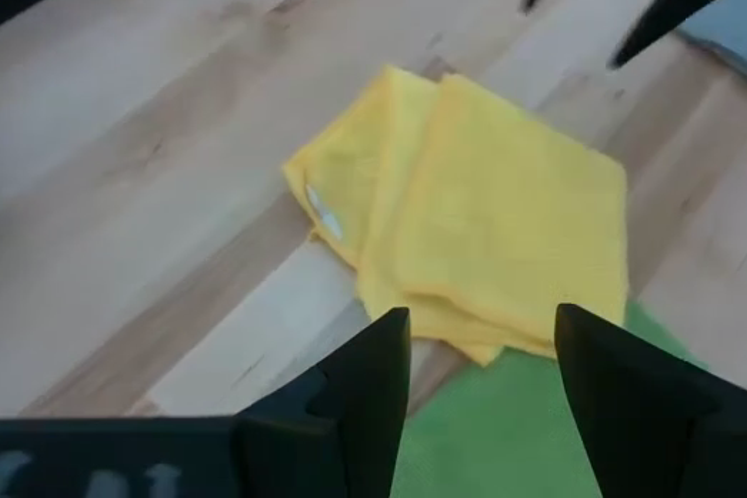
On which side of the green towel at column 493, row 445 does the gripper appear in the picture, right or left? left
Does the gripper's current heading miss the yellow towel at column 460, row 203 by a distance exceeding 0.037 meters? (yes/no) no
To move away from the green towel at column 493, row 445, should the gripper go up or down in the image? up
